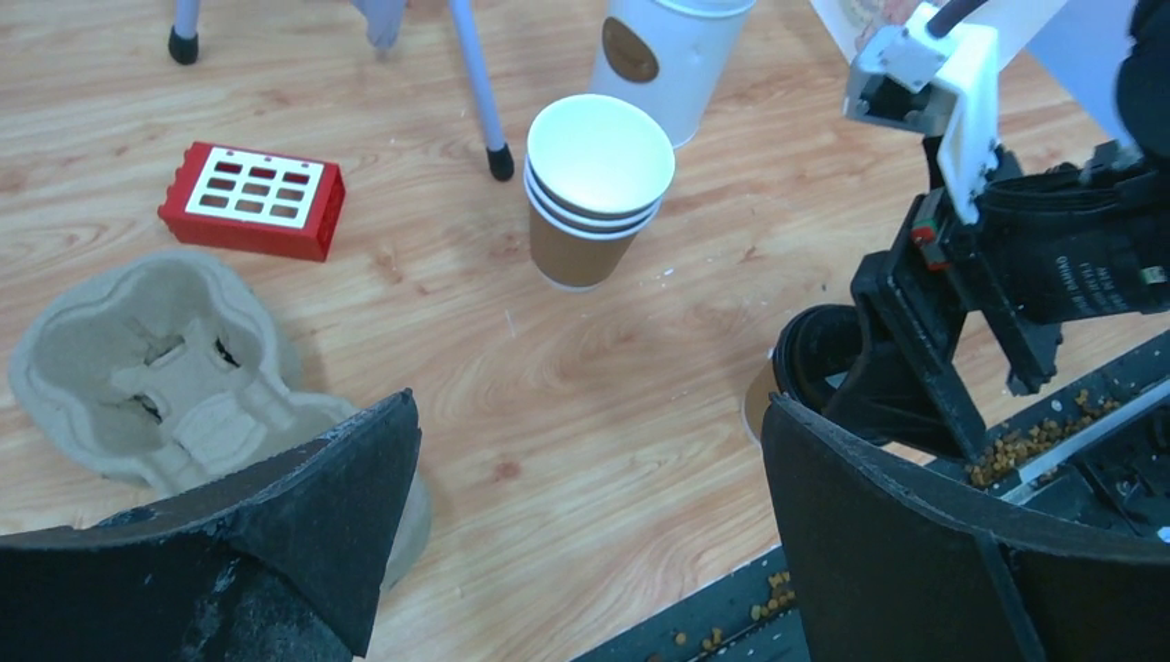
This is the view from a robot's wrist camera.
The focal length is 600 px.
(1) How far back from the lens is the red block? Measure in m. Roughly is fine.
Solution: 0.39 metres
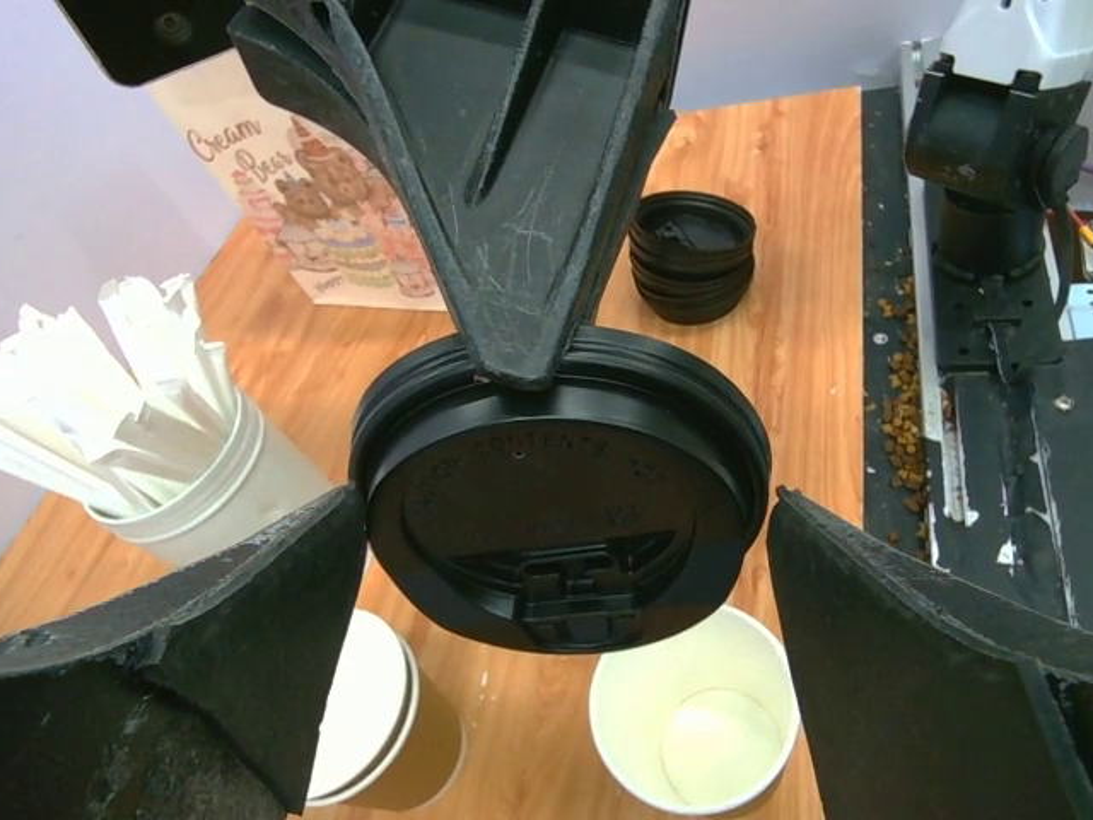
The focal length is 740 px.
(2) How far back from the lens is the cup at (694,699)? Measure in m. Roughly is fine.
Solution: 0.39 metres
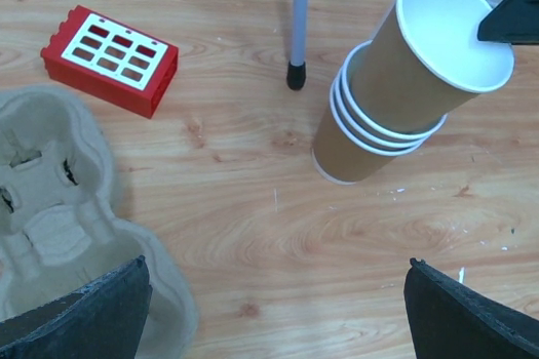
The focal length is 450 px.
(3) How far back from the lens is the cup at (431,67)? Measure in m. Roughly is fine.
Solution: 0.25 metres
